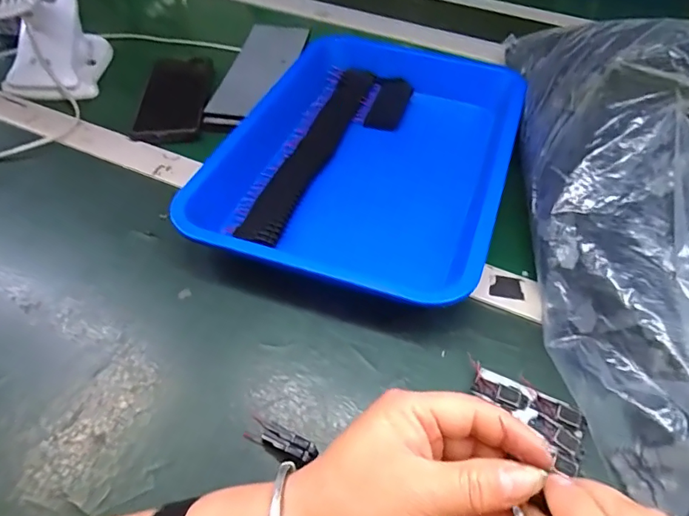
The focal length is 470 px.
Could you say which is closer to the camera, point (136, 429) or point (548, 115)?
point (136, 429)

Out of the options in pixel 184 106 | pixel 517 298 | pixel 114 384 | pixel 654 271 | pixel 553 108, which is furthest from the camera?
pixel 184 106

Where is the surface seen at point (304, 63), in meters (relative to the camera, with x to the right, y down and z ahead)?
(-0.045, -0.225, 0.554)

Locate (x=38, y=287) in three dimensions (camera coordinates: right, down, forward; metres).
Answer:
(-0.258, 0.025, 0.422)

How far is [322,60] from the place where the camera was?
57.8 cm

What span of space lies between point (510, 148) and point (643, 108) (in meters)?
0.12

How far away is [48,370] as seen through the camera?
0.37 meters

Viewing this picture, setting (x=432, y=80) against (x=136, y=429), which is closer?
(x=136, y=429)

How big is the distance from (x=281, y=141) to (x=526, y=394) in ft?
1.17

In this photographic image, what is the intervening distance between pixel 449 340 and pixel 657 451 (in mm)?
160

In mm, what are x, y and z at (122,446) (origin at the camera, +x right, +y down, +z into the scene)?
(-149, 128, 332)

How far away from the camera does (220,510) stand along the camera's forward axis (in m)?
0.23

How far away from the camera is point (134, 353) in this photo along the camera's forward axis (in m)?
0.38

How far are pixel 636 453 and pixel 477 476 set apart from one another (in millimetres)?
182

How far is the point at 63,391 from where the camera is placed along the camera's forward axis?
361 mm

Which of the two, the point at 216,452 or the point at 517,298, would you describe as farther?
the point at 517,298

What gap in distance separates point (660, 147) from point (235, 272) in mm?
368

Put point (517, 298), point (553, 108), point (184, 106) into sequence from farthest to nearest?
point (184, 106)
point (553, 108)
point (517, 298)

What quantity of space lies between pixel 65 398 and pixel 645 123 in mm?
487

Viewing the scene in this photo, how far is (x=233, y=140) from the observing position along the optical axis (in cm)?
46.3

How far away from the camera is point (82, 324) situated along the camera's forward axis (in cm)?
39.7

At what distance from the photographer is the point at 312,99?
57.8cm

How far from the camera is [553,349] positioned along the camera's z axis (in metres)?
0.34
